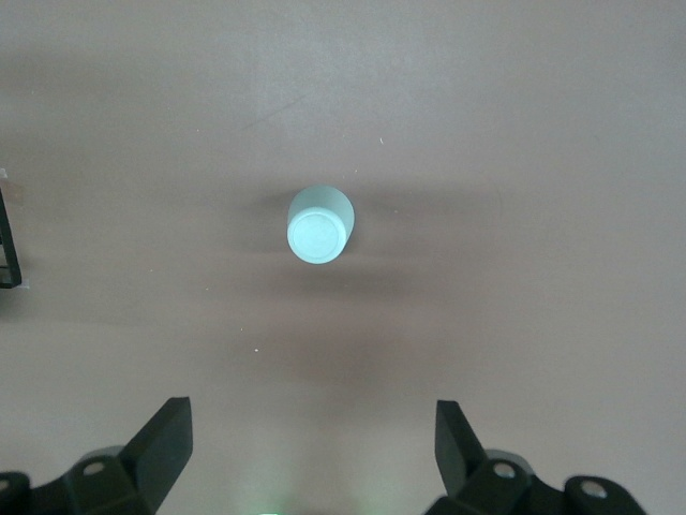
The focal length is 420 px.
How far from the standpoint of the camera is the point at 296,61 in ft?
1.38

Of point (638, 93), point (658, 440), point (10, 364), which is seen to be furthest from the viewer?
point (658, 440)

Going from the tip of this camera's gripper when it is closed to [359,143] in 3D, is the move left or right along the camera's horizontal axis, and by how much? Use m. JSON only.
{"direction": "right", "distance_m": 0.026}

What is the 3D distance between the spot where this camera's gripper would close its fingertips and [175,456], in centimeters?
5.4

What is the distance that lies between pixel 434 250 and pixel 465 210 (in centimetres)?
5.7

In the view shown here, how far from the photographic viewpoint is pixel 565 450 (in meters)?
0.58

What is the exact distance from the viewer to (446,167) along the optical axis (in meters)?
0.46

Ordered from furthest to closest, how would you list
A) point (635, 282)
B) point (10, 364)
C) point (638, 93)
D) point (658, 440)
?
point (658, 440) > point (10, 364) > point (635, 282) > point (638, 93)

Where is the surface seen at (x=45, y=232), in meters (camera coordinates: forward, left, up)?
(0.480, 0.351, 0.031)

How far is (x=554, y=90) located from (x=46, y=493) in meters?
0.50

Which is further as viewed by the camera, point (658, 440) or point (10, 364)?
point (658, 440)

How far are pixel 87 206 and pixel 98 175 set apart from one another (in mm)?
40

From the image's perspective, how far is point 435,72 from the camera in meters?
0.42

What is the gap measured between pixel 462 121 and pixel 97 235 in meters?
0.43

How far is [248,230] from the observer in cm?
47.9

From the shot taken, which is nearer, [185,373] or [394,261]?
[394,261]

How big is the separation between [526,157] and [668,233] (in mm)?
198

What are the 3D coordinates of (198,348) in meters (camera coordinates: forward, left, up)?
(0.529, 0.188, -0.114)

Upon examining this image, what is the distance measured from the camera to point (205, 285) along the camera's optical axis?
0.50 m

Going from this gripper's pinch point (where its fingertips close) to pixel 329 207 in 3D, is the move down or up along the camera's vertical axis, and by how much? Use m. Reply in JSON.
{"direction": "up", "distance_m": 0.110}

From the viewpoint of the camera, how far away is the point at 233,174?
458mm

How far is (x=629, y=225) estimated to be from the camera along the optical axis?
1.562ft

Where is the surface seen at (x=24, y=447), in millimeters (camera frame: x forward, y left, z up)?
(581, 454, -266)

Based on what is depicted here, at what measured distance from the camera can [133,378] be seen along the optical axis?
54.4 cm

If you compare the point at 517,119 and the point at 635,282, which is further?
the point at 635,282

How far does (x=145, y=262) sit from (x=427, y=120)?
36.2cm

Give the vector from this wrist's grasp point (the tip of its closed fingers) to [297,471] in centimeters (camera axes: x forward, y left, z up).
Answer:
(43.1, 5.9, -24.6)
